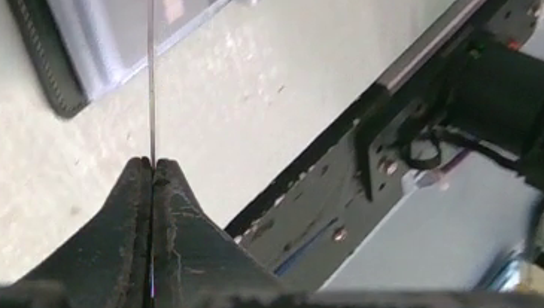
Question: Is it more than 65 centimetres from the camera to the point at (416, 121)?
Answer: no

